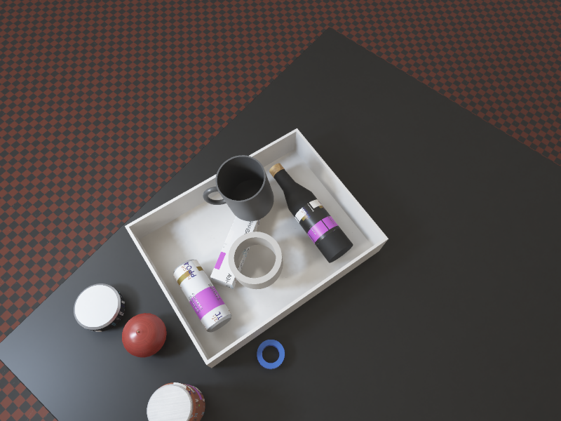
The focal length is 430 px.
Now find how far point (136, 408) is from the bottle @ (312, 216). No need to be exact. 47 cm
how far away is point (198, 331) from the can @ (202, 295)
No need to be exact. 8 cm
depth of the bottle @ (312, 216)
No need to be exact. 85 cm
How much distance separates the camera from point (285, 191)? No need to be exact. 89 cm
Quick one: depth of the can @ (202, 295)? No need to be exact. 78 cm
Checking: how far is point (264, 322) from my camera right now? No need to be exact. 75 cm
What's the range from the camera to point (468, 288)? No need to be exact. 86 cm
